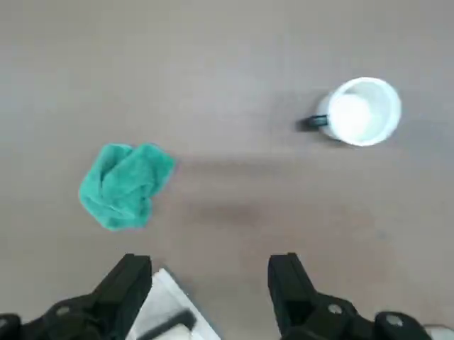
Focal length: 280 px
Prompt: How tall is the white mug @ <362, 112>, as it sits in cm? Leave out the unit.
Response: 9.2

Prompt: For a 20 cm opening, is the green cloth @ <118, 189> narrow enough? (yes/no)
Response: yes

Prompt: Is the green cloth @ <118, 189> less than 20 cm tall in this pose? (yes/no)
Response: yes

